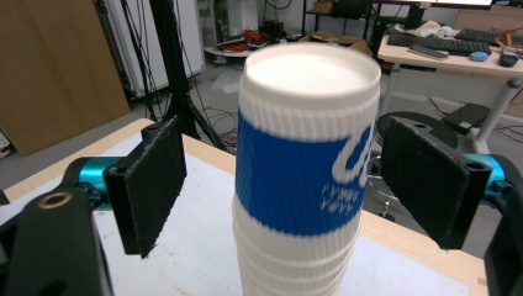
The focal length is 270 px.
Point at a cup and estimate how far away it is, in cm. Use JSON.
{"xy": [310, 83], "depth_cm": 10.9}
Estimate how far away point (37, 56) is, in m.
1.535
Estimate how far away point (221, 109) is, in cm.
219.5
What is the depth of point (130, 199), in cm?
7.2
